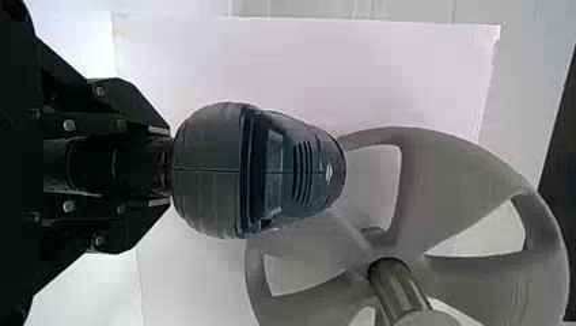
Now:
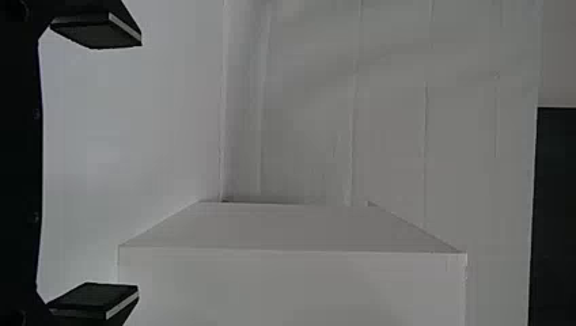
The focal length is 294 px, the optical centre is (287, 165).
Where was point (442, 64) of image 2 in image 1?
out of view
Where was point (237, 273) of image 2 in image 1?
[240, 44]
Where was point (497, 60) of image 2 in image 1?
out of view
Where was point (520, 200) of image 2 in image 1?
[551, 81]
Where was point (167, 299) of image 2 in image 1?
[168, 73]
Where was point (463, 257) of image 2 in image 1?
[495, 30]
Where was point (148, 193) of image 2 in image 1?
out of view
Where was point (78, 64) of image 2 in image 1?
out of view
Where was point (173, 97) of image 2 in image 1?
out of view
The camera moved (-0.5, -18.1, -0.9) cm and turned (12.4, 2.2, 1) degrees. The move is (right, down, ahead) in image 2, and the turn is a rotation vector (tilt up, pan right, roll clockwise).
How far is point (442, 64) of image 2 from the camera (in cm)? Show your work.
Same point in image 1: out of view, so can't triangulate
Estimated depth ~ 91.8 cm
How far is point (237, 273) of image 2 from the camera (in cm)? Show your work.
Same point in image 1: (240, 44)
Lens distortion: small
With the camera's turn undone = (240, 44) rotated by (-12.4, -2.2, -1) degrees = (230, 114)
Parallax in y = 114 - 273 = -159 px
Pixels from centre = 114 - 165 = -51 px
Depth = (focal length * move down - pixels from centre * move ahead) / parallax = (294 * (-18.1) - (-51) * (-0.9)) / (-159) = (-5321.4 - 45.9) / (-159) = -5367.3 / (-159) = 33.8 cm
